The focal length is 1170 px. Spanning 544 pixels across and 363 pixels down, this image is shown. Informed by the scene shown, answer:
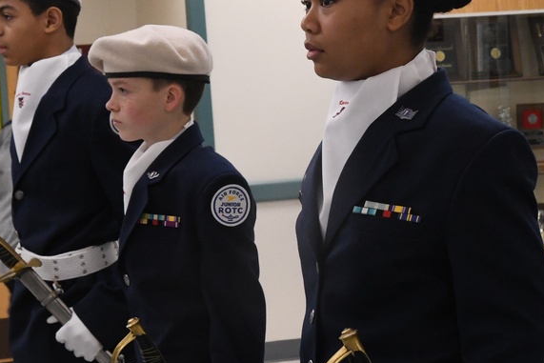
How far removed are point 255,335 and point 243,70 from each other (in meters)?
3.97

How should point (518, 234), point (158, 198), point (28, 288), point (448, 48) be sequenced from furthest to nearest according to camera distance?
point (448, 48)
point (28, 288)
point (158, 198)
point (518, 234)

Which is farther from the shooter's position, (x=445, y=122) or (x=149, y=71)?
(x=149, y=71)

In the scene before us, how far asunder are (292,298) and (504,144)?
487cm

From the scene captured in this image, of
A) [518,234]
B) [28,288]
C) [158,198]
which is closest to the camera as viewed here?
[518,234]

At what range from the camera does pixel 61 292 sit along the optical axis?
3.08 metres

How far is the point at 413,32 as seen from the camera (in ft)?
5.55

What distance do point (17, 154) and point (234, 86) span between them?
122 inches

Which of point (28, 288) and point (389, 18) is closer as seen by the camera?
point (389, 18)

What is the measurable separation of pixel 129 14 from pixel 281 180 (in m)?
1.45

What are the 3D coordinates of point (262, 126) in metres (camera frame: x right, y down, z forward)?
(-0.05, -0.30, 6.29)

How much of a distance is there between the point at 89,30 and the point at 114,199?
3878mm

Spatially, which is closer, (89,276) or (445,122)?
(445,122)

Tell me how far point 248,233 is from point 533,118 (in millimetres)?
4248

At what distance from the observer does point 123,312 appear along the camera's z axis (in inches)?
117

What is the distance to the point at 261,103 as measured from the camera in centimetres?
630

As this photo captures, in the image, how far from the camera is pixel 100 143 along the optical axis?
3.12 metres

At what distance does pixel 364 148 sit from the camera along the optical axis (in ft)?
5.46

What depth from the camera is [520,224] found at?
1.52 meters

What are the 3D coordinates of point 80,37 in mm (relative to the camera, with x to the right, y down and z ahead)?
(-1103, -829, 6788)

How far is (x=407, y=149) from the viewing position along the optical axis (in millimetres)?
1619

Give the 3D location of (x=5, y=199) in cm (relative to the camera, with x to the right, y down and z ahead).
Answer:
(-81, 5, 356)

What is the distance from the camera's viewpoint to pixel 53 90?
3241 mm
